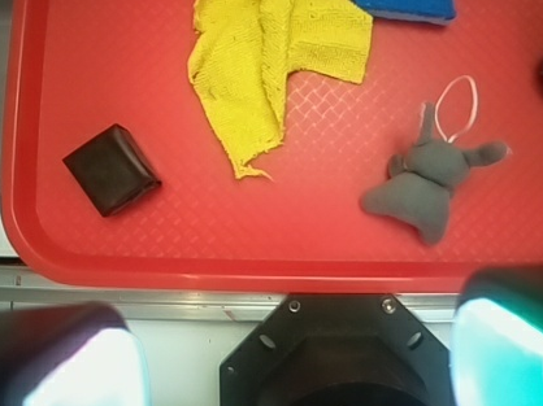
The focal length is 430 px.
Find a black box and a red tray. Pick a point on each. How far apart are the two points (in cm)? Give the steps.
Black box: at (112, 169), depth ≈ 26.6 cm
Red tray: at (305, 260), depth ≈ 28.6 cm
Difference in the image plane ≈ 13.6 cm
Depth difference = 28.6 − 26.6 = 2.0 cm
Straight-line distance = √(difference in the image plane² + depth difference²) = √(13.6² + 2.0²) = 13.7 cm
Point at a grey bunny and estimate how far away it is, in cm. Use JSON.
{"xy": [429, 184], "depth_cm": 26.3}
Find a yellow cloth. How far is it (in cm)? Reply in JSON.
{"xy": [263, 46], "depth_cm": 27.6}
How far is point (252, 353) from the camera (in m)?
0.268
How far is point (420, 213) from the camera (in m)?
0.266
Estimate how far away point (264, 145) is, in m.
0.285
